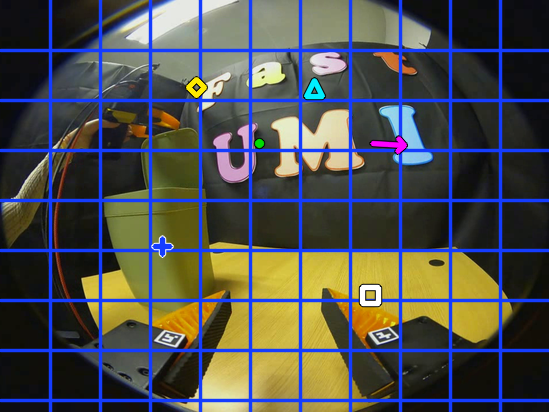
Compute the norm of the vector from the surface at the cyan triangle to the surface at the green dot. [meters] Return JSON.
{"answer_m": 0.417}
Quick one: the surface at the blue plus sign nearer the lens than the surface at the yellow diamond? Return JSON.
{"answer": true}
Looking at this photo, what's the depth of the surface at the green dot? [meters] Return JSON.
{"answer_m": 0.819}
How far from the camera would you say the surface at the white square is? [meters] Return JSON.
{"answer_m": 0.333}
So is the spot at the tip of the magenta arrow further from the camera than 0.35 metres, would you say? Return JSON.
{"answer": true}
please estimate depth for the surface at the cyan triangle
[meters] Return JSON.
{"answer_m": 0.671}
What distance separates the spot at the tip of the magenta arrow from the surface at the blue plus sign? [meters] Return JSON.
{"answer_m": 0.807}
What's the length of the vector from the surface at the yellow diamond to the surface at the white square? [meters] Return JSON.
{"answer_m": 1.741}
